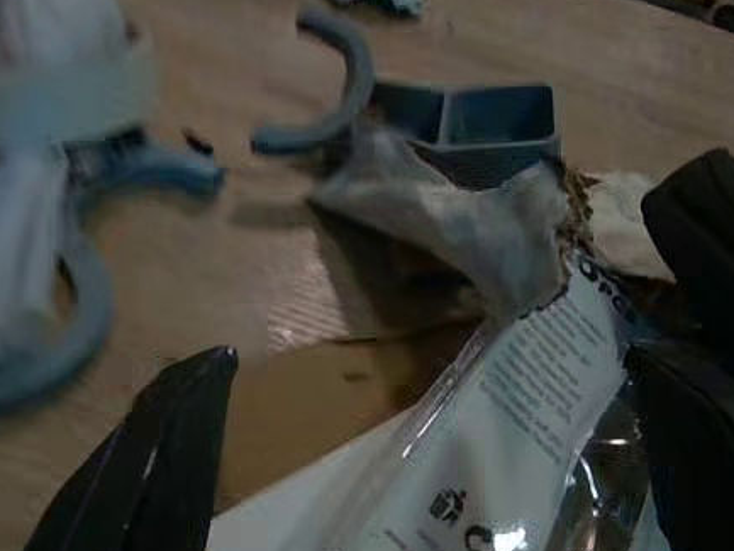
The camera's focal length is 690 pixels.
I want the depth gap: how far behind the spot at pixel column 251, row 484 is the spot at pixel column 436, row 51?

Behind the spot at pixel column 251, row 484, at a greater camera distance, sits the spot at pixel column 436, row 51, by 18.2 cm.

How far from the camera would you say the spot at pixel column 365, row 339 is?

Along the camera's viewing axis, the spot at pixel column 365, row 339 is 22.2 cm out.

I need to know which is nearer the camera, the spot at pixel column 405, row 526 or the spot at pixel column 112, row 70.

Comparing the spot at pixel column 405, row 526 and the spot at pixel column 112, row 70, the smaller distance from the camera belongs to the spot at pixel column 405, row 526.

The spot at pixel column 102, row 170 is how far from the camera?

The distance from the camera to the spot at pixel column 102, row 170 is 23.4 cm.

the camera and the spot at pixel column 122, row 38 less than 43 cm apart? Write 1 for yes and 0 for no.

1

